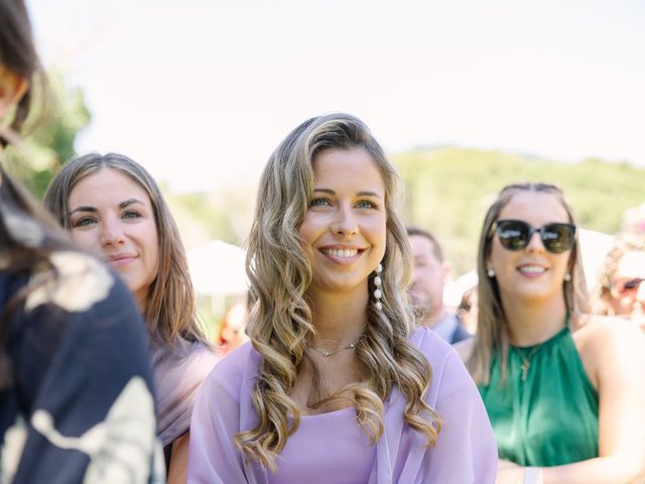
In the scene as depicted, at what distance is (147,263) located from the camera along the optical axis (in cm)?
336

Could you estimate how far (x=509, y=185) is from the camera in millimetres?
4508

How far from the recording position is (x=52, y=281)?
118 centimetres

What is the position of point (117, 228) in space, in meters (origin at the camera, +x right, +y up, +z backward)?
(-0.83, 0.05, -3.29)

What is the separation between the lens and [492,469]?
8.75 feet

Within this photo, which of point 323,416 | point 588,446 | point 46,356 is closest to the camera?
point 46,356

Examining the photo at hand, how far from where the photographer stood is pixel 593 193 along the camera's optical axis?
51.0 metres

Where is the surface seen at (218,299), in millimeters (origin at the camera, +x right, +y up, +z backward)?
(-4273, -2374, -33500)

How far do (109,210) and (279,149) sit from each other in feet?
2.67

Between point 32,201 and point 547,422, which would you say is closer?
point 32,201

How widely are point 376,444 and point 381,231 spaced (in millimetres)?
738

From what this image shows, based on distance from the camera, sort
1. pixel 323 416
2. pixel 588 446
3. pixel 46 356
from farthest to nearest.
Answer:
pixel 588 446
pixel 323 416
pixel 46 356

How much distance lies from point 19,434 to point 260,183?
200cm

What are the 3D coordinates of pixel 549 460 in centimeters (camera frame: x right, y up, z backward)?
(104, -100, -373)

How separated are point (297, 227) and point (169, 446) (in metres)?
1.03

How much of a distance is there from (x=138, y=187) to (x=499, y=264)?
1942 mm

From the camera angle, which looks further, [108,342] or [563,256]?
[563,256]

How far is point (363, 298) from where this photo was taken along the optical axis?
9.82ft

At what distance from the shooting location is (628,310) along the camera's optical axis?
5.33 meters

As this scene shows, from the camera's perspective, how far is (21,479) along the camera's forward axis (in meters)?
1.13

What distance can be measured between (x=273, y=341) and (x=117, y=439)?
172 cm

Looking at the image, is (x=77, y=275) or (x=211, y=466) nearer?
(x=77, y=275)

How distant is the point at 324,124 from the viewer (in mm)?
2932
